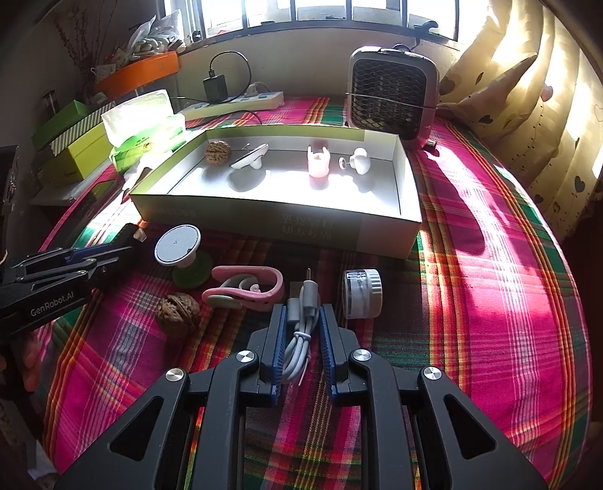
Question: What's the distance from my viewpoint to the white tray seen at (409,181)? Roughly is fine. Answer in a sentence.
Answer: The white tray seen at (409,181) sits 159 mm from the camera.

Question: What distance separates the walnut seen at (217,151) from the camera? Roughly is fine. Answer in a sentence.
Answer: The walnut seen at (217,151) is at a depth of 237 mm.

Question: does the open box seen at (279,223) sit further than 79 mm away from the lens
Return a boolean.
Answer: True

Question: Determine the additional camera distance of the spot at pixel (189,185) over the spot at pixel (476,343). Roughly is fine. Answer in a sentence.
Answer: The front-to-back separation from the spot at pixel (476,343) back to the spot at pixel (189,185) is 122 mm.

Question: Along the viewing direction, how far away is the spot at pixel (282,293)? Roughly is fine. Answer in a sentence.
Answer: Seen from the camera, the spot at pixel (282,293) lies at a depth of 128 mm.

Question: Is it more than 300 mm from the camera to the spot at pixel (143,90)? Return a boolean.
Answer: True

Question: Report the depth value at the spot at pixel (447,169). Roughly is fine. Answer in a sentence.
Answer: The distance from the camera to the spot at pixel (447,169) is 235 mm.

